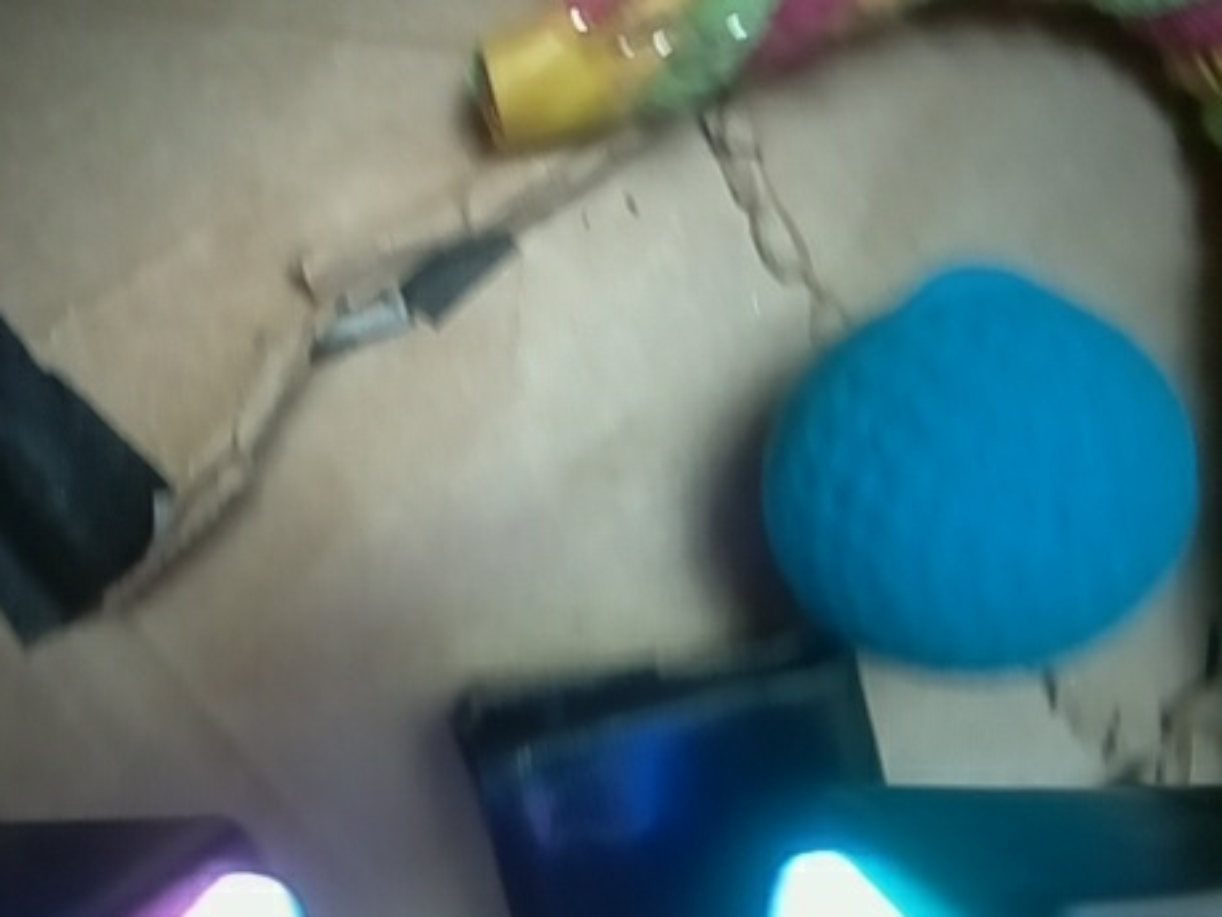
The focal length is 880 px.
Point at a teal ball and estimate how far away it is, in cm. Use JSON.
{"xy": [978, 469], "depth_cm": 7.5}
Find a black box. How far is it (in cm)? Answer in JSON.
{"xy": [662, 843], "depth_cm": 8.8}
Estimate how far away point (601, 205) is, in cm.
10.3
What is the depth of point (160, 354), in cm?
9.8
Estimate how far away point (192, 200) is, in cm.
9.7
